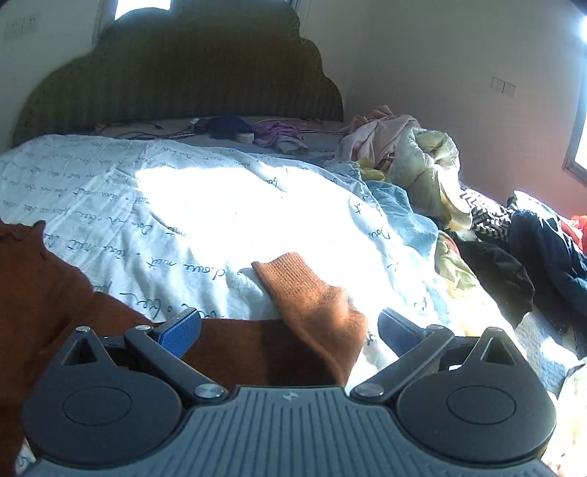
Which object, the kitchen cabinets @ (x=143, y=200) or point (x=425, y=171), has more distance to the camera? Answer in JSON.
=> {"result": null}
Where in the image can you see a green headboard? Answer in JSON.
=> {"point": [183, 73]}
How far away from the viewer does point (x=210, y=361) sit? (in centimeters) Answer in JSON.
=> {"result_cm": 19.2}
Given 60 cm, is the white script-printed cover @ (x=183, y=206) nearer the camera than that? Answer in JSON.
=> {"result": true}
